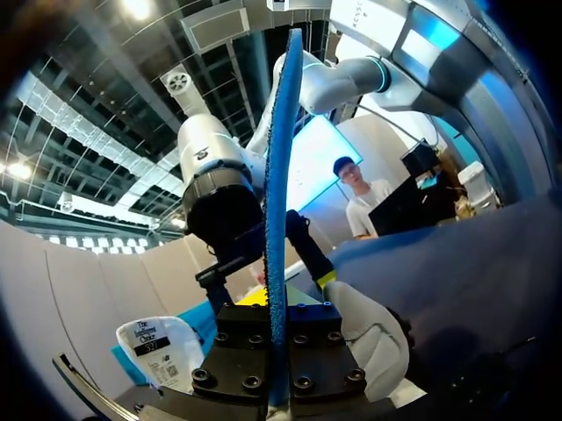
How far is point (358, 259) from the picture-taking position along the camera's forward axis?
535 millimetres

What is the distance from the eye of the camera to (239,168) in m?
0.227

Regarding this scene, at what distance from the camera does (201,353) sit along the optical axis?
0.369ft

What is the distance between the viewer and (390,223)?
0.803 m

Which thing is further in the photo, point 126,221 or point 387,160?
point 126,221

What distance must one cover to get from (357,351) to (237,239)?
150mm

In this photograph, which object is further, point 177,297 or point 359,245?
point 177,297

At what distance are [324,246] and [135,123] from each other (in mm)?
5210

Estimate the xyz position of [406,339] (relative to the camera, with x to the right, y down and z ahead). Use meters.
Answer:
(0.085, 0.084, 0.081)

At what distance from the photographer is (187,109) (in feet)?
13.077

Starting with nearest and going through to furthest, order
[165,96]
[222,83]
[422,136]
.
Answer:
[422,136] → [165,96] → [222,83]

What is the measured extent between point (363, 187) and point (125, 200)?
6.710 meters

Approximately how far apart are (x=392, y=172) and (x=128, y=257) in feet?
12.122

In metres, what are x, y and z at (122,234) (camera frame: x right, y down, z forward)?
(-5.749, 0.731, 4.956)

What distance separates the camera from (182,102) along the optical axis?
370.9 centimetres

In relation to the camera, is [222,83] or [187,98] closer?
[187,98]

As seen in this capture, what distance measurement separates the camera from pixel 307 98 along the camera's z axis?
0.358 m

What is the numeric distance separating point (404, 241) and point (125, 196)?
6.814 m

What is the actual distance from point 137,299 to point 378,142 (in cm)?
381.0

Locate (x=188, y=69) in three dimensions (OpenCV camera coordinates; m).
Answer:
(-2.337, -3.711, 3.221)

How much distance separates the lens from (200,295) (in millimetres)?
2275

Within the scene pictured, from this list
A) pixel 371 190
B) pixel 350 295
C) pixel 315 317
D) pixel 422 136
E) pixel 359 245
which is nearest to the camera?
pixel 315 317

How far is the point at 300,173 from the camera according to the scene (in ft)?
6.368
